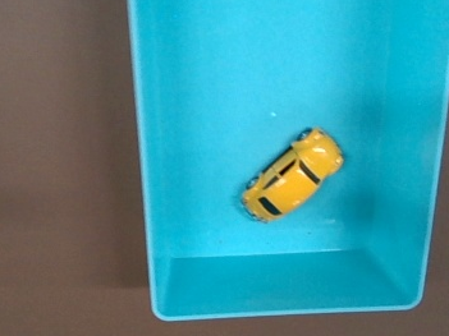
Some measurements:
Horizontal move in the image needed to bring the car to the bin at 143,120: left.
The way the car must go, vertically in the frame, to land at the bin at 143,120 is up.
